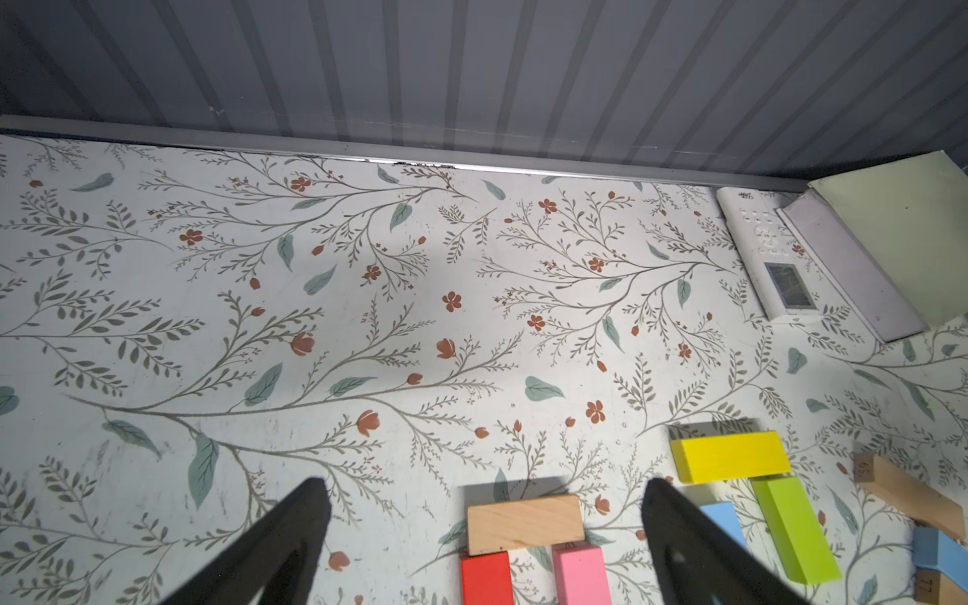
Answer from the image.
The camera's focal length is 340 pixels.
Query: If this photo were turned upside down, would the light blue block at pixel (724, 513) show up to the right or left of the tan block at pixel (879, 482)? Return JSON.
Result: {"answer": "right"}
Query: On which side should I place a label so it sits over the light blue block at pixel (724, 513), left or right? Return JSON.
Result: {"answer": "right"}
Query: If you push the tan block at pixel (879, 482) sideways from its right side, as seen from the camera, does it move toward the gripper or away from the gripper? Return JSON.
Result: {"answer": "toward the gripper"}
